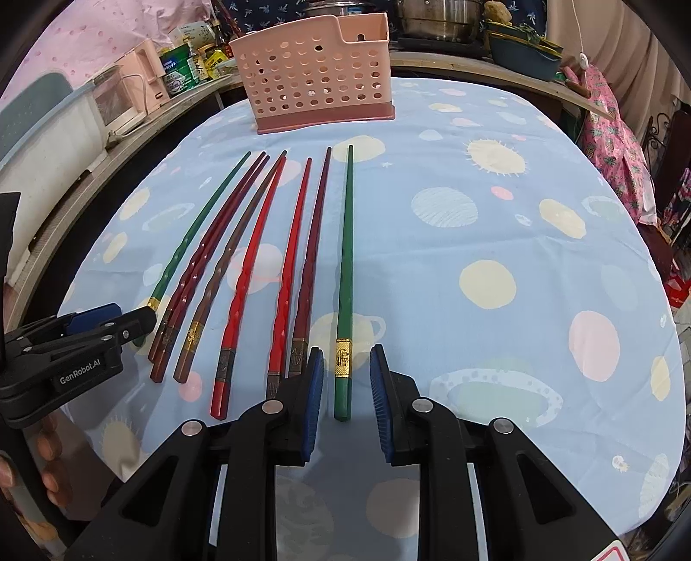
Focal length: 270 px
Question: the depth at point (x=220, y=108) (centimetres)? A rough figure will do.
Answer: Point (x=220, y=108) sits about 56 centimetres away.

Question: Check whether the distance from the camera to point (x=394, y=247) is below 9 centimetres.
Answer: No

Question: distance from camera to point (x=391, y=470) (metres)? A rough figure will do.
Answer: The depth is 0.10 metres.

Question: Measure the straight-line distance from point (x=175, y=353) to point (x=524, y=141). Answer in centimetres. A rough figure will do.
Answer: I get 39 centimetres.

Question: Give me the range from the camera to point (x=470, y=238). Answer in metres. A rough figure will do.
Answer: It's 0.16 metres away.

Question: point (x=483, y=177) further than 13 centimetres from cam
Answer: Yes

